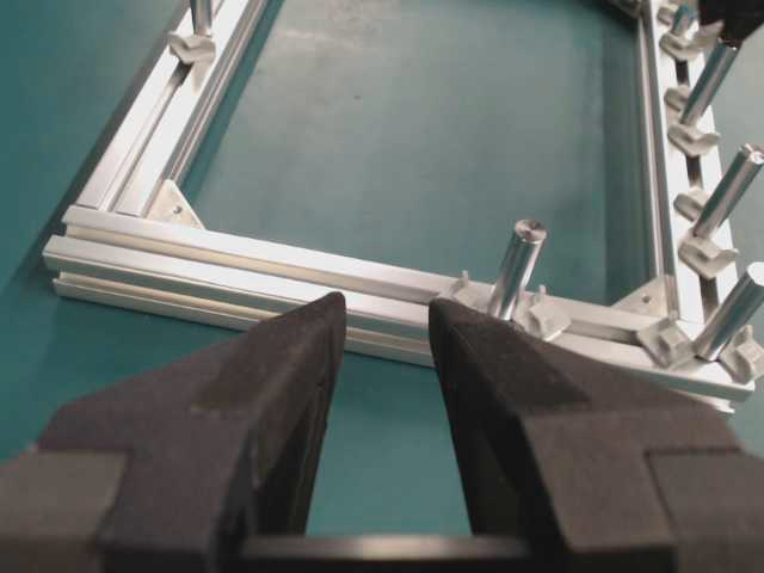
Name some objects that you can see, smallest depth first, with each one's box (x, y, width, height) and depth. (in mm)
silver metal rod: [695, 263, 69, 98]; 284 mm
silver metal rod: [487, 220, 60, 101]; 288 mm
gray plastic clip: [719, 325, 45, 58]; 316 mm
gray plastic clip: [636, 312, 59, 56]; 321 mm
silver metal rod: [692, 144, 72, 95]; 322 mm
gray plastic clip: [512, 285, 60, 56]; 327 mm
gray plastic clip: [438, 270, 49, 42]; 330 mm
aluminum frame: [43, 0, 711, 412]; 331 mm
gray plastic clip: [678, 233, 61, 48]; 351 mm
silver metal rod: [680, 41, 59, 86]; 370 mm
gray plastic clip: [673, 187, 37, 35]; 370 mm
gray plastic clip: [668, 123, 53, 35]; 395 mm
gray plastic clip: [167, 32, 49, 32]; 406 mm

